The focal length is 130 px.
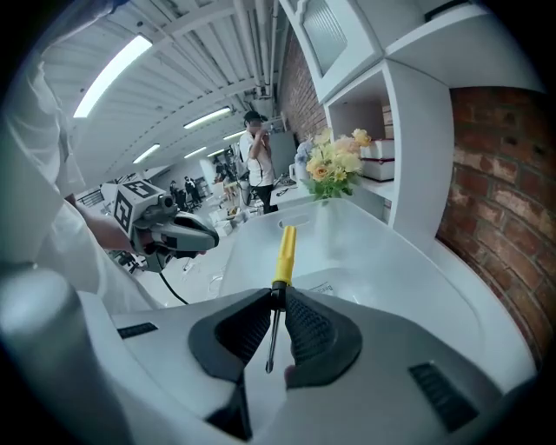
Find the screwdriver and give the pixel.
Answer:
(285, 250)

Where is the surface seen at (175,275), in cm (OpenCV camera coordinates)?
(-176.0, 86.8, 182.1)

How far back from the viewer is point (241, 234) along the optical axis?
0.282 meters

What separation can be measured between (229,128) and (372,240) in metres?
4.671

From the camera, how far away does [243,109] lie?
2953 mm

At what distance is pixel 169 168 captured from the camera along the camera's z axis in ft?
12.365

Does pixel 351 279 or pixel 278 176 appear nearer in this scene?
pixel 351 279

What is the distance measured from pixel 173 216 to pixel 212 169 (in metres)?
4.575

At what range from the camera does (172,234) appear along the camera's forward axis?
164 mm

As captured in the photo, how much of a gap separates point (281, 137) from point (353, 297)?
99.18 inches

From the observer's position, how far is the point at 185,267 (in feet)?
6.297

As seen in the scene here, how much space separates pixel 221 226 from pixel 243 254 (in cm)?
235.3

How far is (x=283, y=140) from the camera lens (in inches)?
83.85

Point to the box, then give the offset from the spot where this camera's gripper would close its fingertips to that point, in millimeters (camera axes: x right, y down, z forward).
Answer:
[391,252], offset (183, -9, 60)

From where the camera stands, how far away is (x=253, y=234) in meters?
0.311

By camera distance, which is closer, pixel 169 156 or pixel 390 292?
pixel 390 292

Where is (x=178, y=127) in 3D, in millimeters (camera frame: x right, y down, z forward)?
(-2650, -2573, 2516)

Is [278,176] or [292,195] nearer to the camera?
[292,195]

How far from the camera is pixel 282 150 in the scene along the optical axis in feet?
7.255
